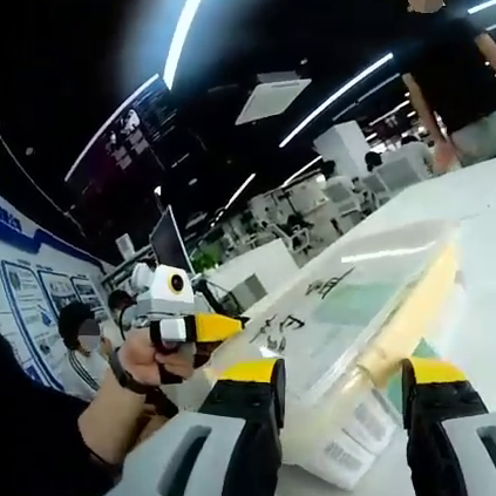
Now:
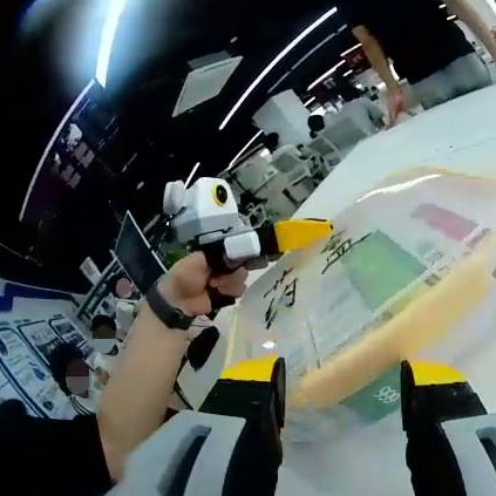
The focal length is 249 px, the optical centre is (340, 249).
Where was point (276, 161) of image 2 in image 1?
[328, 189]
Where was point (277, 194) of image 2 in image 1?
[324, 221]
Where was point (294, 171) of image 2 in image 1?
[345, 203]
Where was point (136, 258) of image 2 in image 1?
[170, 250]
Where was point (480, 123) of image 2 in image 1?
out of view
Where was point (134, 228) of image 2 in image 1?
[172, 222]
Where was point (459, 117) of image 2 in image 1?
out of view
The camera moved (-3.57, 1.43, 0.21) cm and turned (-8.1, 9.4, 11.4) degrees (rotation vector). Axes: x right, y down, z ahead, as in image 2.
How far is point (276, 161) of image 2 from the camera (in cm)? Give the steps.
In image 1: (328, 189)
Lens distortion: too large to triangulate
Depth by eye ≈ 324.6 cm
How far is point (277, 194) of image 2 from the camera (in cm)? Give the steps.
In image 1: (324, 221)
Lens distortion: small
Corrected for the turn = (324, 221) rotated by (8.1, -9.4, -11.4) degrees = (272, 192)
Shift in x = 272 - 277 = -5 px, too small to triangulate
Depth by eye ≈ 426.1 cm
